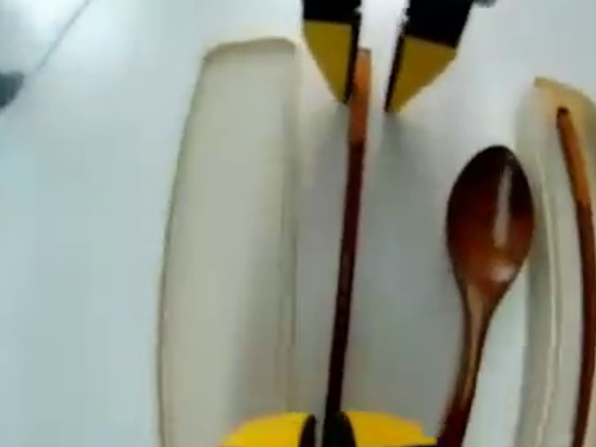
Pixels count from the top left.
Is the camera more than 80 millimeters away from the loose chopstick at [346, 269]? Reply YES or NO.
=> YES
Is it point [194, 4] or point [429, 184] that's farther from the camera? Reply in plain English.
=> Point [194, 4] is more distant.
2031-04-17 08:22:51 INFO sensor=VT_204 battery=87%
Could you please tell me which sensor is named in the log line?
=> VT_204
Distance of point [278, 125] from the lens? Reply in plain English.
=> The depth is 152 millimeters.
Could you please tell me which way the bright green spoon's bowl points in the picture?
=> The spoon is brown; its bowl points up.
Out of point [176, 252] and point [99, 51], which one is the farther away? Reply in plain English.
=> Point [99, 51] sits farther back.
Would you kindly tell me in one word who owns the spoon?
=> Unknown
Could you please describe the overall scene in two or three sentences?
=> Slim brown utensils, including a spoon, and long pale trays are laid out on a white surface. One thin stick lies between the trays, and another rests on the tray at the right. Yellow and black gripper parts are visible at the top and bottom of the view.
